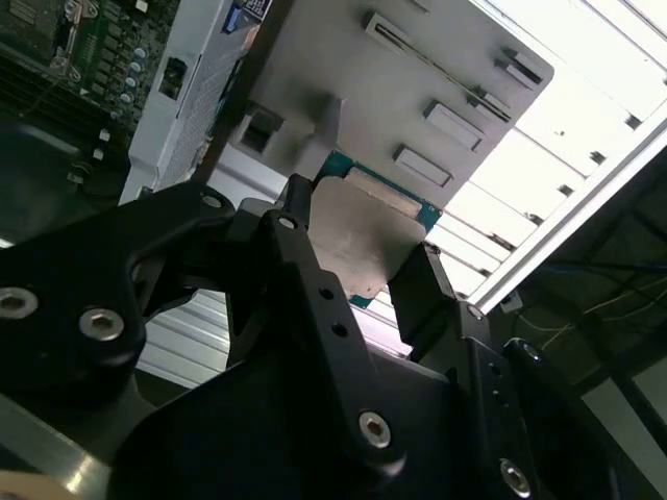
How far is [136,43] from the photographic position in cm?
33.2

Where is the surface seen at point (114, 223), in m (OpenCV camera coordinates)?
(-0.043, -0.005, 0.081)

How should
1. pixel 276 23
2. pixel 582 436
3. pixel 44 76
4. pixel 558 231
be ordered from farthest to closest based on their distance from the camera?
pixel 558 231 → pixel 44 76 → pixel 276 23 → pixel 582 436

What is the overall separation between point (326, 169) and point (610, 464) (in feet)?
0.345

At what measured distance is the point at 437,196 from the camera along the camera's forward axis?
0.412 meters

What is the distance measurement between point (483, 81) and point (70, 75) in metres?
0.352

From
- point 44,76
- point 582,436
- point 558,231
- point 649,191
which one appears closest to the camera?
point 582,436

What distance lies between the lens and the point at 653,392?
1252mm

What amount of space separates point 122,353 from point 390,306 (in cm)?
45.3

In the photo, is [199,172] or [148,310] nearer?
[148,310]

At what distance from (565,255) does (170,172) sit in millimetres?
1407

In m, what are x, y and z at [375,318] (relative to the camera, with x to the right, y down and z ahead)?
(0.054, 0.087, 0.508)

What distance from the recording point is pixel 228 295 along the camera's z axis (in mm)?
107

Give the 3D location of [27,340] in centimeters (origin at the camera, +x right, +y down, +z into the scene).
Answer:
(-4.0, 1.2, 5.4)

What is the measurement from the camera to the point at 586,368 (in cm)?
169.1

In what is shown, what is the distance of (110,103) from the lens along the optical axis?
0.358 meters

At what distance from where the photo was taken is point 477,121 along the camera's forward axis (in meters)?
0.369

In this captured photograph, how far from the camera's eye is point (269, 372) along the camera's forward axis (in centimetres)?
7.3

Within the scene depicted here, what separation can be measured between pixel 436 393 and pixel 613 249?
5.109ft

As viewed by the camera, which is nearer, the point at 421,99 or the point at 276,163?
the point at 421,99

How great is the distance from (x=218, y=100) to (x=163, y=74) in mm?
122

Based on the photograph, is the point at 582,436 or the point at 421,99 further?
the point at 421,99

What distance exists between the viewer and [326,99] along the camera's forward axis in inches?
14.31
